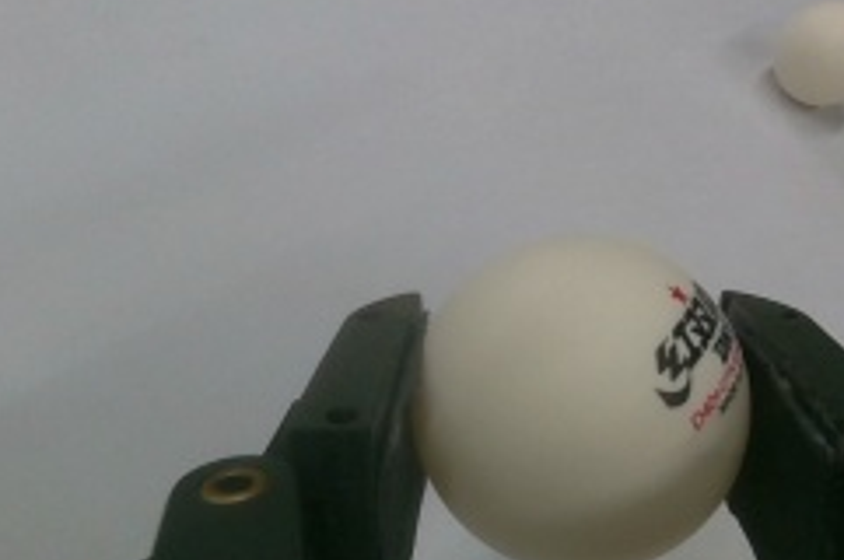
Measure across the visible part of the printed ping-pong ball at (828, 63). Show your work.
True size: about 3.7 cm
Edges: (828, 1), (828, 103)
Apparent size = 103 - 1 = 102 px
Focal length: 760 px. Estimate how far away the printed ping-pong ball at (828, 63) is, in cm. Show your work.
Depth = focal length * true size / apparent size = 760 * 3.7 / 102 = 27.6 cm
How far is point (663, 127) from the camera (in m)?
0.279
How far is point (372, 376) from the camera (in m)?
0.079
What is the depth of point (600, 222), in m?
0.246
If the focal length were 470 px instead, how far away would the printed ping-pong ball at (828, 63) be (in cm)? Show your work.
Depth = focal length * true size / apparent size = 470 * 3.7 / 102 = 17.0 cm
